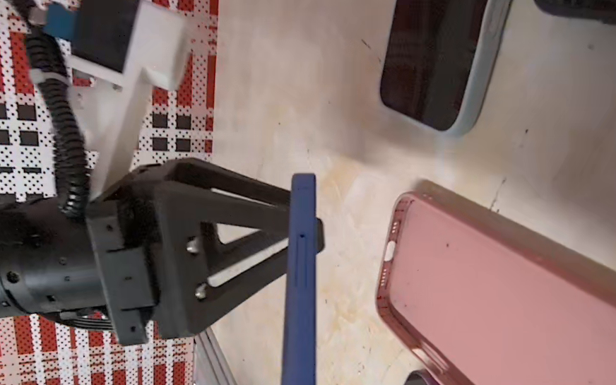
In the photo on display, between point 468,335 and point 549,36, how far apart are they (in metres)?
0.124

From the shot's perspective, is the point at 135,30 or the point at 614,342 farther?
the point at 135,30

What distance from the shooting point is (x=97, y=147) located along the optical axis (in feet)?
0.691

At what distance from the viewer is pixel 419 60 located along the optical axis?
0.837 ft

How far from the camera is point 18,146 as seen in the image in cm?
62.7

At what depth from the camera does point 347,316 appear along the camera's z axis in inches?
13.09

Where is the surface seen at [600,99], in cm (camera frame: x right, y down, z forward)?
(10.2, -2.9, 17.9)

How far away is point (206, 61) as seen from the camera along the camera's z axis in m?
0.702

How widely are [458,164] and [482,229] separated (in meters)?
0.033

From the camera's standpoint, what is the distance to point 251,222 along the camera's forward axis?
0.726 feet

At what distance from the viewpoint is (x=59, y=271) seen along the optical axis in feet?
0.718

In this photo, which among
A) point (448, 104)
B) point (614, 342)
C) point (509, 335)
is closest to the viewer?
point (614, 342)

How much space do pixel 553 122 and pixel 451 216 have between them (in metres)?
0.063

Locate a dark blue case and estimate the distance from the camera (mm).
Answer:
[297, 335], 105 mm

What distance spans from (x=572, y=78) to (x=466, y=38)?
0.051 m

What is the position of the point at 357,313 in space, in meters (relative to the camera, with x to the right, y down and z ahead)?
(0.034, 0.079, 0.320)

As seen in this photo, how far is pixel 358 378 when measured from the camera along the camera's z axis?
31.9cm

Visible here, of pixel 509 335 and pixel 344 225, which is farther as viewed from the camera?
pixel 344 225
